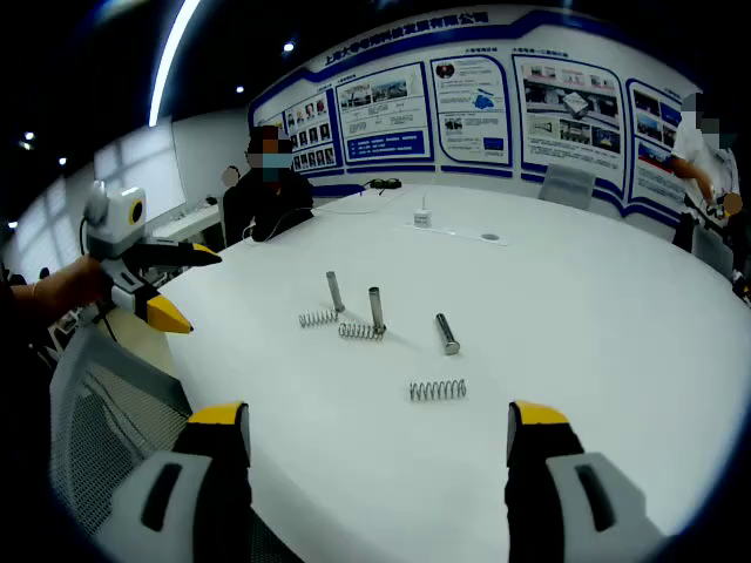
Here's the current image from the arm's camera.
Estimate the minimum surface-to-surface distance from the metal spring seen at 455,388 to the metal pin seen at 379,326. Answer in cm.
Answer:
8.5
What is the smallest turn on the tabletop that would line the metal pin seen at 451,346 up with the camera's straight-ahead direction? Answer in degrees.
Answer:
2
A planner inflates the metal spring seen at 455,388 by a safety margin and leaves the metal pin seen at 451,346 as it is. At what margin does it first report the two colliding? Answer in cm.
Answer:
3.3
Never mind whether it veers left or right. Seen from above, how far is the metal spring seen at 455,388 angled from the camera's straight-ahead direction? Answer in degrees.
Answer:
84
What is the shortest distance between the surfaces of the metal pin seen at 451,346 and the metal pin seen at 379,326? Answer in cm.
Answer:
5.9
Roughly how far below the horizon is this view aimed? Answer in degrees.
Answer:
30
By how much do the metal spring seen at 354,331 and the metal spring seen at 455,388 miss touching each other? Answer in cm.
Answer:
7.9
